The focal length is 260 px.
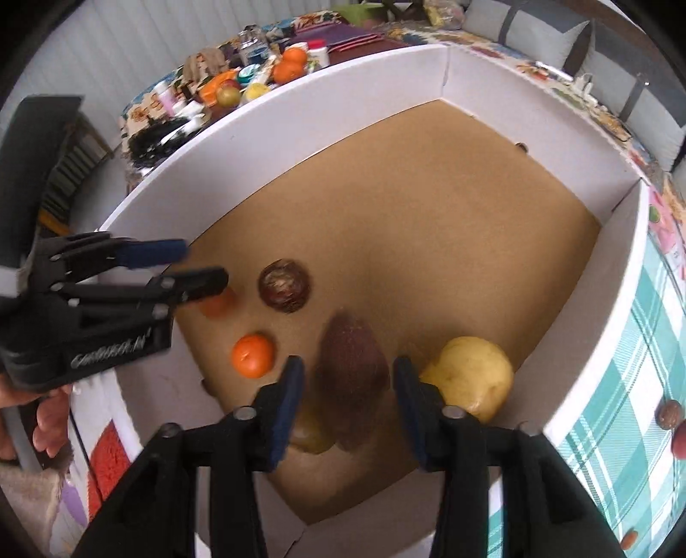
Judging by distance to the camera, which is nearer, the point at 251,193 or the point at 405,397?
the point at 405,397

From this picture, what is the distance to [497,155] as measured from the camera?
24.8 cm

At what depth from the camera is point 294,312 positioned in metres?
0.209

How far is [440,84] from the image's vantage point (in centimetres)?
27.2

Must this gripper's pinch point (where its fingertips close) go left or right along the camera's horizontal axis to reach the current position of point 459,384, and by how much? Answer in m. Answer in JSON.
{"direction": "right", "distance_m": 0.058}

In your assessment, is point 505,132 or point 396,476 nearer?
point 396,476

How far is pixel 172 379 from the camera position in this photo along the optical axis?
15.9 centimetres

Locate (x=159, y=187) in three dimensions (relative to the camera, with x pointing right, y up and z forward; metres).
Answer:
(-0.162, 0.094, 0.172)

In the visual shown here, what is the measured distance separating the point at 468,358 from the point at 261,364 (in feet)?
0.456

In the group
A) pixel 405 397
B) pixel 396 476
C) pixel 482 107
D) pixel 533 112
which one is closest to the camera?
pixel 405 397

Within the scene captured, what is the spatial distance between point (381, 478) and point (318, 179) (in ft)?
0.909

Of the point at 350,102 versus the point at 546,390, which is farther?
the point at 350,102

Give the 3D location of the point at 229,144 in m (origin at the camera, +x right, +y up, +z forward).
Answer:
(-0.105, 0.135, 0.192)

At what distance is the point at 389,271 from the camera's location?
0.696 feet

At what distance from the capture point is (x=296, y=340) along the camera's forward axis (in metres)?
0.201

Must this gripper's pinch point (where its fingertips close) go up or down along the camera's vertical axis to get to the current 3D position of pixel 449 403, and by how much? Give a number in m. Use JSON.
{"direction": "down", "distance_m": 0.020}

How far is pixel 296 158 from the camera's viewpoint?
0.257 m

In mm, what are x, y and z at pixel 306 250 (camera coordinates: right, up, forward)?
(-35, 39, 226)

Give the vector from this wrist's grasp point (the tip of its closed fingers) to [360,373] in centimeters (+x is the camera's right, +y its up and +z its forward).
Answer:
(0.8, -1.3, 3.3)

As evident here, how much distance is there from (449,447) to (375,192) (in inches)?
8.97

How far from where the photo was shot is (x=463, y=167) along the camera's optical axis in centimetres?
24.4

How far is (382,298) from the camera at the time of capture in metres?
0.205

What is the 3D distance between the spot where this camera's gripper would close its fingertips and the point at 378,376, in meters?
0.041

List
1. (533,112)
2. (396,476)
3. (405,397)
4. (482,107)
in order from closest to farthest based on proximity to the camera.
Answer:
(405,397), (396,476), (533,112), (482,107)

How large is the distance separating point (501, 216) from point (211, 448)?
0.915 ft

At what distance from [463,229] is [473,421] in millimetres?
193
